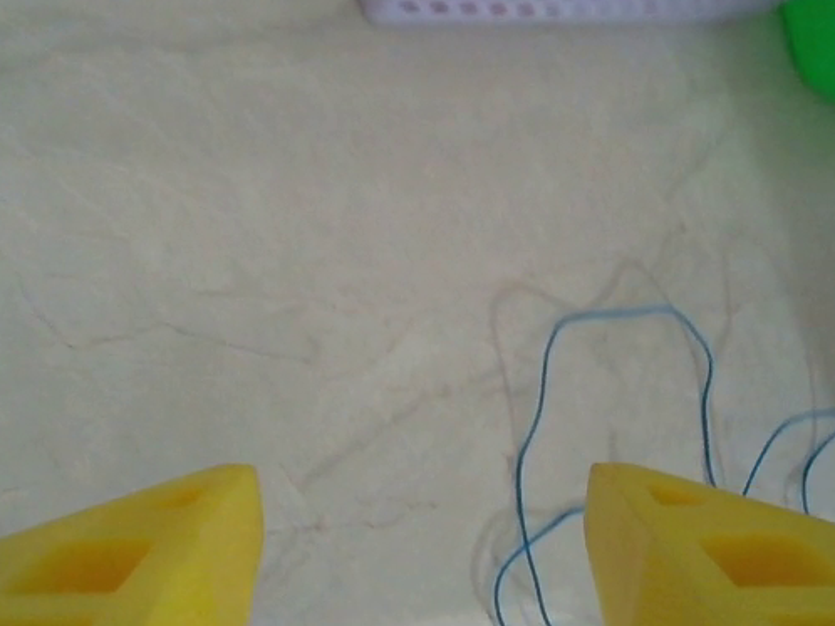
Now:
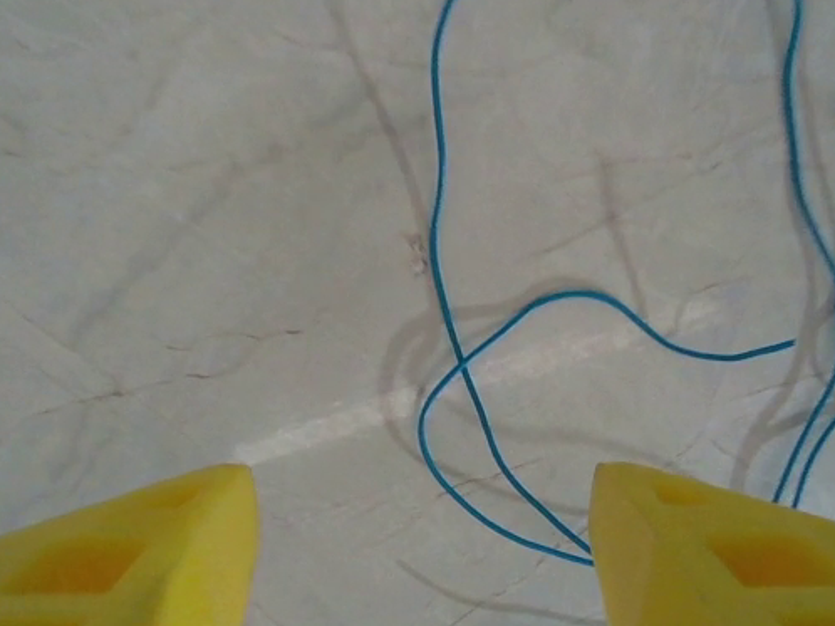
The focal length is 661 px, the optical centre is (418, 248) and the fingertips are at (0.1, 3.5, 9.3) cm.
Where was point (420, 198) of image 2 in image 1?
[515, 435]
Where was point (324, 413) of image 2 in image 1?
[437, 565]
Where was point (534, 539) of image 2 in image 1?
out of view
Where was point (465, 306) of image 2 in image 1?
[530, 507]
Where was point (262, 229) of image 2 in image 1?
[430, 434]
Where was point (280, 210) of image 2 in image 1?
[442, 425]
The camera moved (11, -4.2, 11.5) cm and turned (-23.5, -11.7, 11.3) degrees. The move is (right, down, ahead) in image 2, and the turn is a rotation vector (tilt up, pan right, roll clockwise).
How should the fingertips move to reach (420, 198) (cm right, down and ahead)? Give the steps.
Match in image 1: (515, 435)
Lens distortion: small
Corrected for the turn = (515, 435) rotated by (23.5, 11.7, -11.3) degrees = (665, 125)
Disparity in x = 665 - 420 = 245 px
Pixels from centre = 665 - 418 = 247 px
Depth = (focal length × move right - pixels from centre × move ahead) / disparity = (661 × 11 - 247 × 11.5) / 245 = (7271 - 2840.5) / 245 = 4430.5 / 245 = 18.1 cm
Right of the camera = (x - centre x) × depth / focal length = (420 - 418) × 18.1 / 661 = 0.1 cm
Down from the camera = (y - centre y) × depth / focal length = (198 - 248) × 18.1 / 661 = -1.4 cm
Offset = (right, down, depth) - fingertips = (0.1, -1.4, 18.1) - (0.1, 3.5, 9.3) = (0.0, -4.9, 8.8) cm
Between the fingers? no
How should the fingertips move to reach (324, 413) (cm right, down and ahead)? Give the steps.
Match in image 1: (437, 565)
Lens distortion: small
Corrected for the turn = (437, 565) rotated by (23.5, 11.7, -11.3) degrees = (600, 256)
Disparity in x = 600 - 324 = 276 px
Pixels from centre = 600 - 418 = 182 px
Depth = (focal length × move right - pixels from centre × move ahead) / disparity = (661 × 11 - 182 × 11.5) / 276 = (7271 - 2093) / 276 = 5178 / 276 = 18.8 cm
Right of the camera = (x - centre x) × depth / focal length = (324 - 418) × 18.8 / 661 = -2.7 cm
Down from the camera = (y - centre y) × depth / focal length = (413 - 248) × 18.8 / 661 = 4.7 cm
Offset = (right, down, depth) - fingertips = (-2.7, 4.7, 18.8) - (0.1, 3.5, 9.3) = (-2.8, 1.2, 9.5) cm
Between the fingers? no
